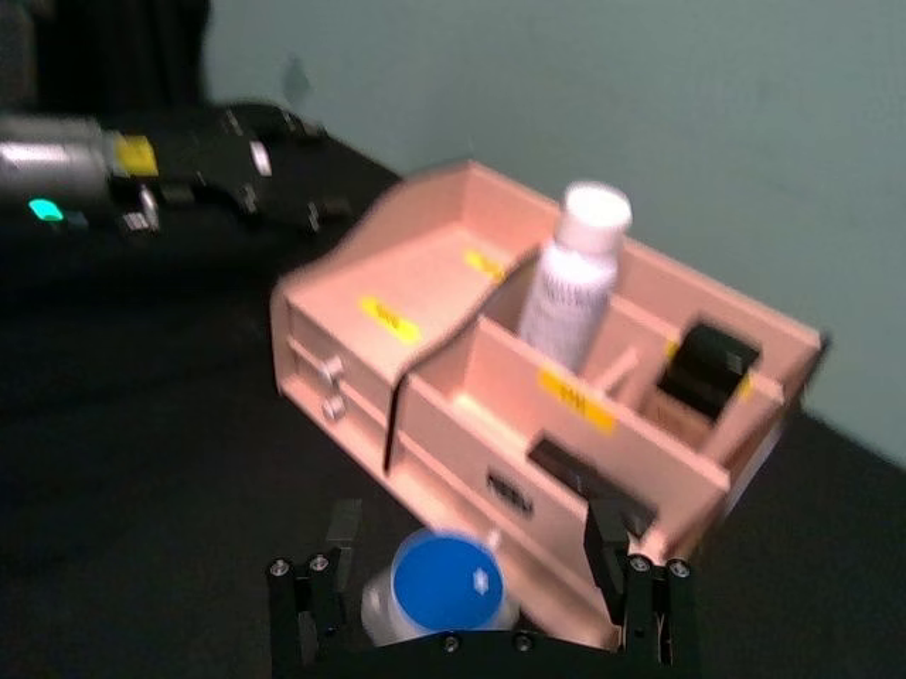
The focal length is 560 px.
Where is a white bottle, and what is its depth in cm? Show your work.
Location: (575, 280)
Endpoints: (547, 355), (607, 186)
Size in the image = sqrt((607 - 547)**2 + (355 - 186)**2) = 179 px
Real size ~ 9.8 cm
Depth = focal length * real size / size in the image = 560 * 9.8 / 179 = 30.7 cm
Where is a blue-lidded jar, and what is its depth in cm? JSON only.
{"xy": [433, 586], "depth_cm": 25.7}
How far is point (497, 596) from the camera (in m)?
0.257
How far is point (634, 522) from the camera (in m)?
0.288
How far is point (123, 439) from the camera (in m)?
0.355
